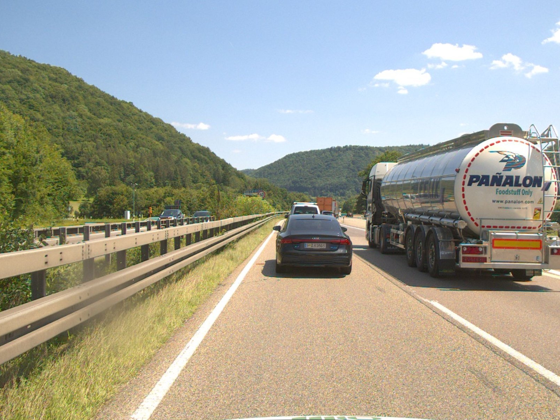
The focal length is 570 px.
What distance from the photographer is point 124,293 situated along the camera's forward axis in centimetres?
681

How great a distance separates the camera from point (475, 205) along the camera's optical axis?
1166cm

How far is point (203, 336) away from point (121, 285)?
3.82 feet

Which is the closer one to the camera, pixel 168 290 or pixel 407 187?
pixel 168 290

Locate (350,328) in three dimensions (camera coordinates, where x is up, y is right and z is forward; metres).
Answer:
(-1.47, 0.91, 7.35)

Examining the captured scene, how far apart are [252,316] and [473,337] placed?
120 inches

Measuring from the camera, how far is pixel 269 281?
11.9 m

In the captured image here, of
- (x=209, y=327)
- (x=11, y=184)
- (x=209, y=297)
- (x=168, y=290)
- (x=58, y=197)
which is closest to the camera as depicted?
(x=209, y=327)

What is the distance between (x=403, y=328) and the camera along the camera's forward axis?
7412 mm

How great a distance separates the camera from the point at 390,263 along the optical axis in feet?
53.8

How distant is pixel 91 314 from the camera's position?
5.62m

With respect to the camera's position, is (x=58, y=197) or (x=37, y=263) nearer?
(x=37, y=263)

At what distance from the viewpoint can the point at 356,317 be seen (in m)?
8.08

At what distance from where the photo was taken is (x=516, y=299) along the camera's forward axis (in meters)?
9.92

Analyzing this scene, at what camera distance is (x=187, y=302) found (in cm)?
868

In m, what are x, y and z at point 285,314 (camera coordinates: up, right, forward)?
(-1.46, 0.08, 8.28)

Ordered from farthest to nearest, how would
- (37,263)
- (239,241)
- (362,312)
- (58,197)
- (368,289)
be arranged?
1. (58,197)
2. (239,241)
3. (368,289)
4. (362,312)
5. (37,263)

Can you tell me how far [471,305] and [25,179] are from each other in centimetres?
5065

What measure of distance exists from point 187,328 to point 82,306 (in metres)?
1.91

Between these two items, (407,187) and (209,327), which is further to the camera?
(407,187)

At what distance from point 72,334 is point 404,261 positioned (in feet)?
40.7

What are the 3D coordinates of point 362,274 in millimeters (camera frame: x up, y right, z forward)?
(-1475, 1969, 13500)

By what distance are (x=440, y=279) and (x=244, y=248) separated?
27.4ft
